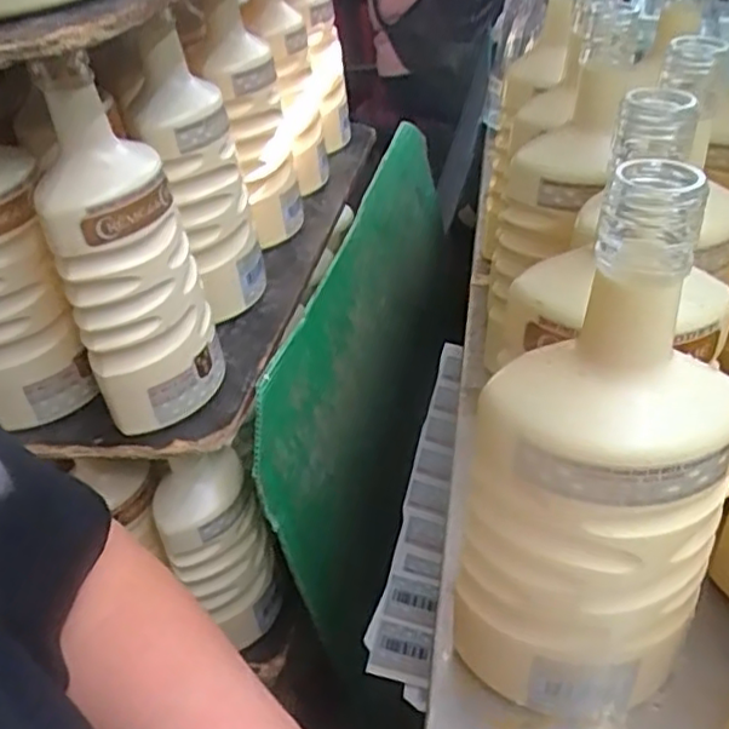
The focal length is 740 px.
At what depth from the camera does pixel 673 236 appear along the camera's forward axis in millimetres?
229

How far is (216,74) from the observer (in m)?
0.567

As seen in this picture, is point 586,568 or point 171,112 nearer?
point 586,568

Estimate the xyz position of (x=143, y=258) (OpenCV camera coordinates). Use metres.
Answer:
(-0.131, -0.063, 0.439)

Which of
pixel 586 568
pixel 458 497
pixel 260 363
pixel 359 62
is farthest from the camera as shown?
pixel 359 62

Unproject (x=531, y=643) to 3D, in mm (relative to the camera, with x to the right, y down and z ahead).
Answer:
(72, 121, 321)

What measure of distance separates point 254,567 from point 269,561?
0.087ft

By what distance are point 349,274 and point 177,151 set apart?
8.59 inches

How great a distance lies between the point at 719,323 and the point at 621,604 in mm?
125

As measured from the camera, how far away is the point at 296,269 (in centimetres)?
65.1

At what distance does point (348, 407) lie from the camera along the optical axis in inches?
26.22

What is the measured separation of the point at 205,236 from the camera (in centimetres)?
55.4

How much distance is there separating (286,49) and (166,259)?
0.272 m

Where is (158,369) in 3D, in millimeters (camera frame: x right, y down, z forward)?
(-133, 4, 479)

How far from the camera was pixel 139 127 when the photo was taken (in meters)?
0.498

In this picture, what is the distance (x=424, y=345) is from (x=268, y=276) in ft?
0.653

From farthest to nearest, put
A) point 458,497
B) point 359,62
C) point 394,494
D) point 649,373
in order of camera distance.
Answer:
point 359,62
point 394,494
point 458,497
point 649,373

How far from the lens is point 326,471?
0.630m

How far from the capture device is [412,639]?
1.801 feet

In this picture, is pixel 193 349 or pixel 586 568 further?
pixel 193 349

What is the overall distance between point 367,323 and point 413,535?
201 millimetres

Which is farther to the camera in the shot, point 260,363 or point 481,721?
point 260,363

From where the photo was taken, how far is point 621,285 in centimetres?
24.1
